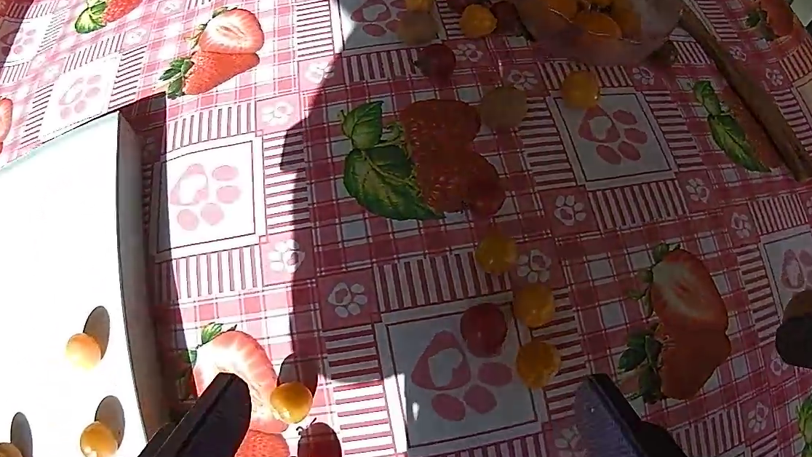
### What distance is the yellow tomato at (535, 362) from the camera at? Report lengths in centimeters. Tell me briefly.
The z-distance from the camera to the yellow tomato at (535, 362) is 20.0 centimeters.

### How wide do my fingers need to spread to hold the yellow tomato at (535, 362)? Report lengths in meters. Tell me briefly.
For the yellow tomato at (535, 362), the width is 0.022 meters.

